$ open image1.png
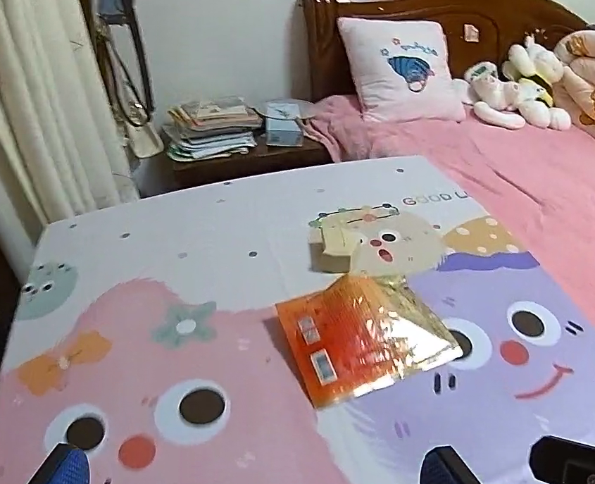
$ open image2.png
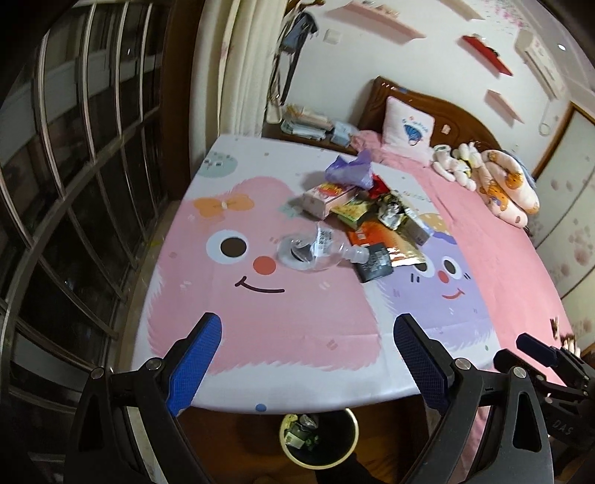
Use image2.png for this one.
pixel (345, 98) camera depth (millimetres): 1409
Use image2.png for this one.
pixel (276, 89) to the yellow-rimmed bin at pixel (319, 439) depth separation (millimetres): 427
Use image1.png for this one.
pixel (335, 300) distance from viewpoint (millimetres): 450
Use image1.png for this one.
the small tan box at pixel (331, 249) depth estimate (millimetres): 561
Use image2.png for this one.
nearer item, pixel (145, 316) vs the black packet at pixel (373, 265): pixel (145, 316)
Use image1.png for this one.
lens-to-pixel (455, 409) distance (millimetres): 365
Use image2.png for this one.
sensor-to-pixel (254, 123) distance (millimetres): 963
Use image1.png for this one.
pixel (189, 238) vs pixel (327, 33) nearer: pixel (189, 238)
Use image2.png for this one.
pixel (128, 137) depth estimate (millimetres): 533
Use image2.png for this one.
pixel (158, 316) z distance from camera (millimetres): 247
